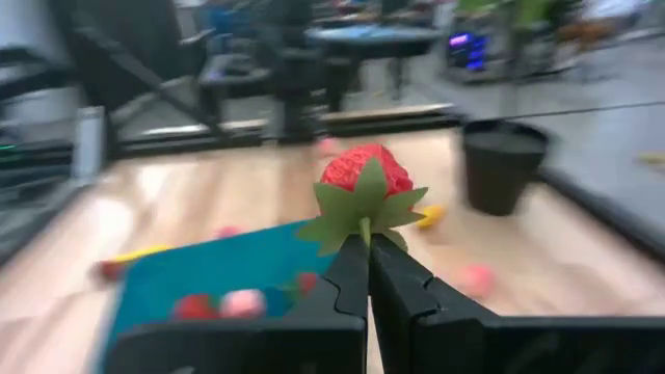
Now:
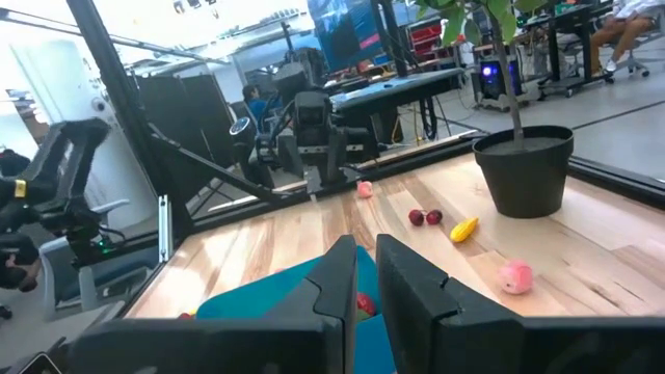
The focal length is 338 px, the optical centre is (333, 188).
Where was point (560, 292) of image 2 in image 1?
[513, 301]
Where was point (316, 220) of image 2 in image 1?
[272, 172]
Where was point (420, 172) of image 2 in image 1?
[388, 139]
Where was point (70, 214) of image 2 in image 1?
out of view
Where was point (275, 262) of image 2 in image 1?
[222, 212]
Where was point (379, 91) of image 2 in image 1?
[359, 38]
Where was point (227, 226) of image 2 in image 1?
[165, 157]
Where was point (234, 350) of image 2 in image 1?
on the gripper
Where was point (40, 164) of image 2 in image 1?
out of view
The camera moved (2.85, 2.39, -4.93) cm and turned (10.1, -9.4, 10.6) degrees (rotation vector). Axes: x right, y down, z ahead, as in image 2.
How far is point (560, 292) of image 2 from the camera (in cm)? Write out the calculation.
In image 1: (513, 301)
Lens distortion: small
Without the rotation = (513, 301) rotated by (-10.1, 9.4, -10.6) degrees = (638, 342)
Parallax in x = 638 − 560 = 78 px
Pixels from centre = 638 − 333 = 305 px
Depth = (focal length × move right − pixels from centre × move ahead) / parallax = (338 × 2.85 − 305 × (-4.93)) / 78 = (963.3 − (-1503.65)) / 78 = 2466.95 / 78 = 31.6 cm
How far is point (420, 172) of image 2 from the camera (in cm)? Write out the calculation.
In image 1: (388, 139)
Lens distortion: small
Without the rotation = (388, 139) rotated by (-10.1, 9.4, -10.6) degrees = (441, 183)
Parallax in x = 441 − 420 = 21 px
Pixels from centre = 441 − 333 = 108 px
Depth = (focal length × move right − pixels from centre × move ahead) / parallax = (338 × 2.85 − 108 × (-4.93)) / 21 = (963.3 − (-532.44)) / 21 = 1495.74 / 21 = 71.2 cm
